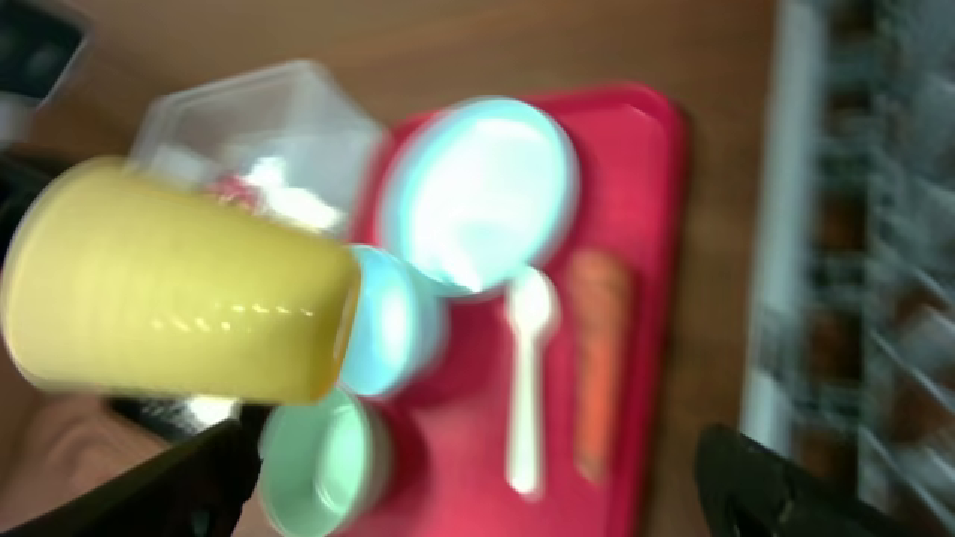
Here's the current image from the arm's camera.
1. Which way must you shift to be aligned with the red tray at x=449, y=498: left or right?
Left for the red tray at x=449, y=498.
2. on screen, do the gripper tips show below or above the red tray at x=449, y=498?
In the picture, the gripper tips are above the red tray at x=449, y=498.
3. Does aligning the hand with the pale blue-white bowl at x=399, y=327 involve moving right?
no
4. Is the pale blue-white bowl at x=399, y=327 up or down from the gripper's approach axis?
Move the gripper down.
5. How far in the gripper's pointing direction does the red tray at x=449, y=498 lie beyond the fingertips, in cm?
The red tray at x=449, y=498: 18.2 centimetres.
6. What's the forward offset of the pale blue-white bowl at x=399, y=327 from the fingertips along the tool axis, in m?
0.254 metres or so.
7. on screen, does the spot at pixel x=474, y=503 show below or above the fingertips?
In the camera image, the spot at pixel x=474, y=503 is below the fingertips.
